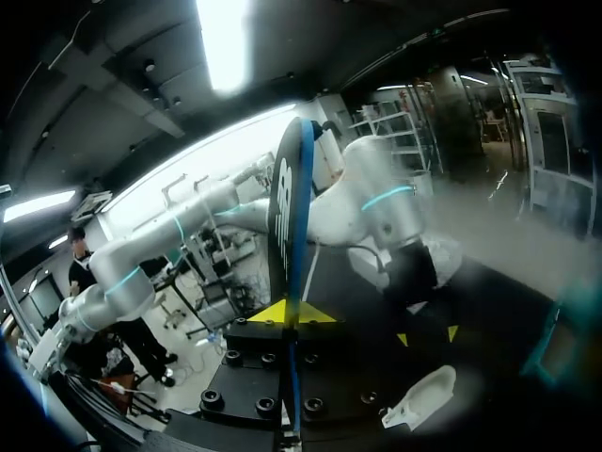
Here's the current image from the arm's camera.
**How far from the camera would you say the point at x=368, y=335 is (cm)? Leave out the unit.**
50.4

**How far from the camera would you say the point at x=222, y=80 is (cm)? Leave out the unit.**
156.6

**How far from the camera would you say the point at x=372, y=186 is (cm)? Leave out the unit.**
28.9

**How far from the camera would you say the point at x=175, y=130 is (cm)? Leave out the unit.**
333.3

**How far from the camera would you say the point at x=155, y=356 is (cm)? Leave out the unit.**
141.7

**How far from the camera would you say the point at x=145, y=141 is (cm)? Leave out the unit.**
350.3

